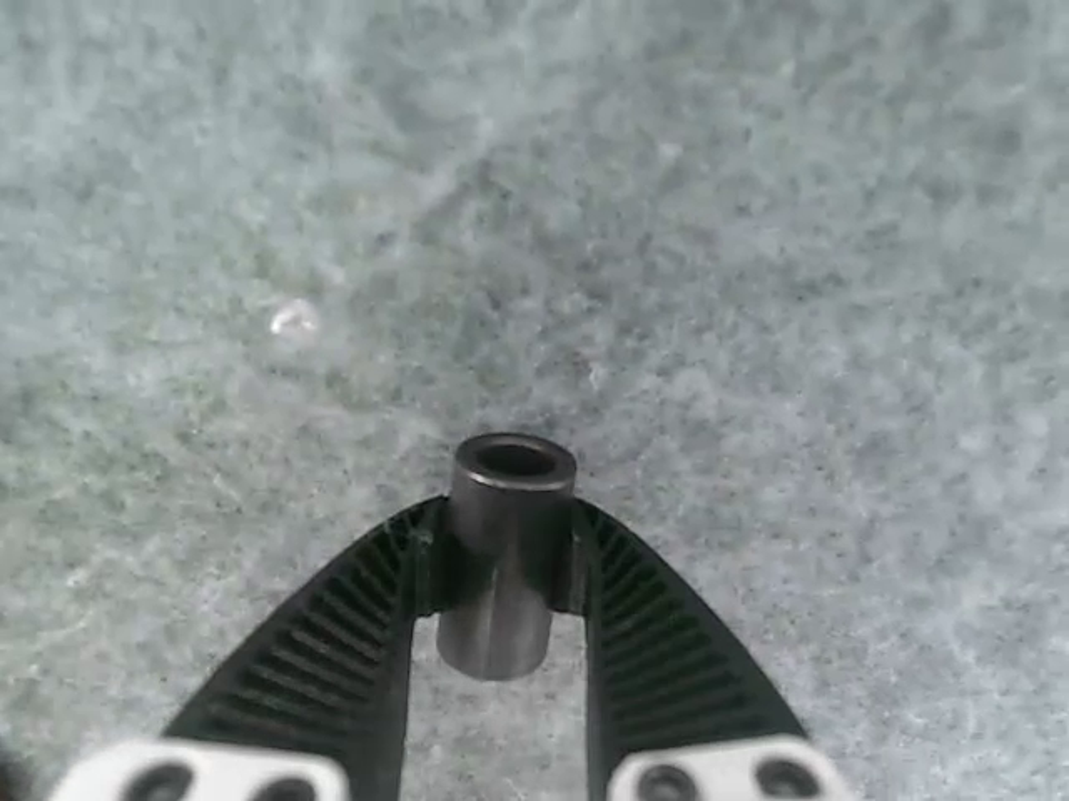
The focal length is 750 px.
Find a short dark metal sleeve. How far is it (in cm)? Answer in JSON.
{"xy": [513, 479], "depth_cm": 10.7}
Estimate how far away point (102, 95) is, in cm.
11.3
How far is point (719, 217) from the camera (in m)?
0.12
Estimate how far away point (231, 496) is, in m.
0.13
